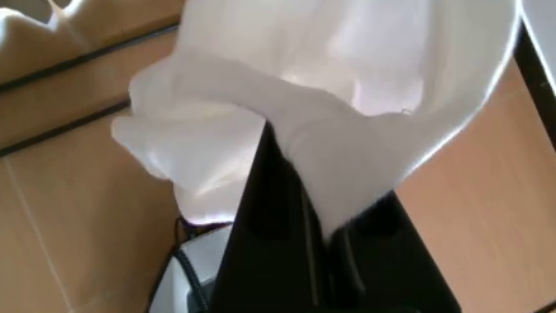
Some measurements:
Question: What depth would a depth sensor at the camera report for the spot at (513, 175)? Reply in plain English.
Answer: Its depth is about 1460mm.

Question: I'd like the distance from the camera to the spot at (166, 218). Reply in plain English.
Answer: 1179mm or so.

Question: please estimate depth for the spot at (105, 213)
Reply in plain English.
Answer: Depth: 1142mm.

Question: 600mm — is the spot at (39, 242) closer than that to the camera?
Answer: No.

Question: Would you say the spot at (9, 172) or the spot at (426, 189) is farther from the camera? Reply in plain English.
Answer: The farther one is the spot at (426, 189).

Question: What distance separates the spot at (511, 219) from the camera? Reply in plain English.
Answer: Roughly 1441mm.

